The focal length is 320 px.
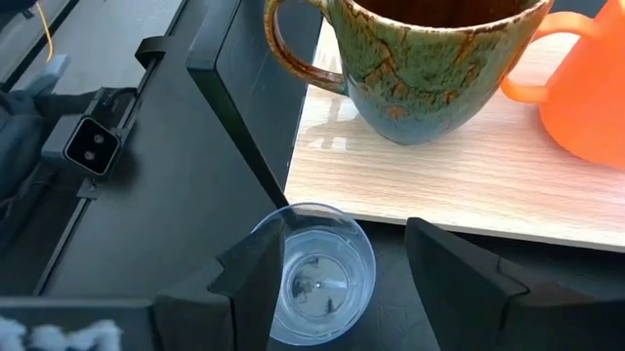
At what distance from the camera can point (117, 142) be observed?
0.312 metres

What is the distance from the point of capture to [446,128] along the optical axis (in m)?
0.193

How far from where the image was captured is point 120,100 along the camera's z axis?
0.332 meters

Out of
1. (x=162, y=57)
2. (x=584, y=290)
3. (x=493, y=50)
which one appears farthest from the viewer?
(x=162, y=57)

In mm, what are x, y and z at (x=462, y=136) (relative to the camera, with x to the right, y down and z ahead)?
(111, -30, 235)

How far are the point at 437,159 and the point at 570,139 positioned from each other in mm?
82

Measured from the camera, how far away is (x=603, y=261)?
0.223 metres

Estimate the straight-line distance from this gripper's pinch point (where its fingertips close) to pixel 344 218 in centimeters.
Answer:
9.0

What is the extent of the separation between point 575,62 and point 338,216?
165 mm

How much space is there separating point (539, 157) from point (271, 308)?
8.79 inches

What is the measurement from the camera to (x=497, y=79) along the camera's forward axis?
0.524ft

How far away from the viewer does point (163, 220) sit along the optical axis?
0.911 ft

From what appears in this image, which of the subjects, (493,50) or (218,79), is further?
(493,50)

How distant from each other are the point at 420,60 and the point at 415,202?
10.4cm

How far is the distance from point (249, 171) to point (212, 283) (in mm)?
232

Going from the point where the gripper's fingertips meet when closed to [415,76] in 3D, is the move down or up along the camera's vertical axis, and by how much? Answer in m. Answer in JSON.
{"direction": "up", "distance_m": 0.066}

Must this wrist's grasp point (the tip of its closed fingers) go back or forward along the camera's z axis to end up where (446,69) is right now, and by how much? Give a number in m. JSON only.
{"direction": "forward", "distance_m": 0.034}

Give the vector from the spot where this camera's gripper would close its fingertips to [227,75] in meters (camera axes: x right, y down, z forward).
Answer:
(-0.042, -0.055, 0.005)

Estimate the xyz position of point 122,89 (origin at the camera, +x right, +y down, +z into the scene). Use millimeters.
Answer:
(-209, -95, 341)

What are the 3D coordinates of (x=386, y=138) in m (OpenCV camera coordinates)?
(0.055, -0.029, 0.241)

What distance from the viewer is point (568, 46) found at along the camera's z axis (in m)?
0.261

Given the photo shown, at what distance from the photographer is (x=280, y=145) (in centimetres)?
20.5

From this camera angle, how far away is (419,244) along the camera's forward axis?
3.66 inches

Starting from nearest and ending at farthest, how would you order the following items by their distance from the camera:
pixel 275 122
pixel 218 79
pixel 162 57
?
1. pixel 218 79
2. pixel 275 122
3. pixel 162 57

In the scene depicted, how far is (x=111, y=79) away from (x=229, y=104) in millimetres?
363

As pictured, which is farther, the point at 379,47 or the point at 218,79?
the point at 379,47
